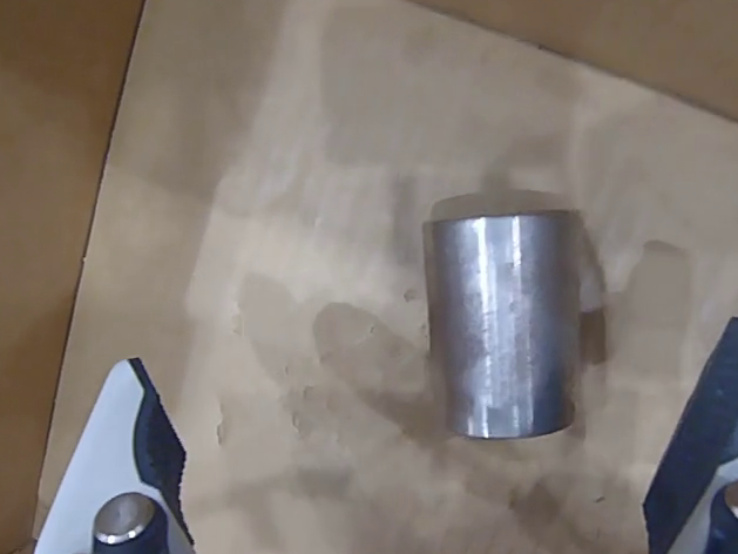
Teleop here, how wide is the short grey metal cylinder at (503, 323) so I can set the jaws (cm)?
3.6cm

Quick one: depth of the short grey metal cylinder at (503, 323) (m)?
0.133m

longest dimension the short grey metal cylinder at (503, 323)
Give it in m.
0.053m

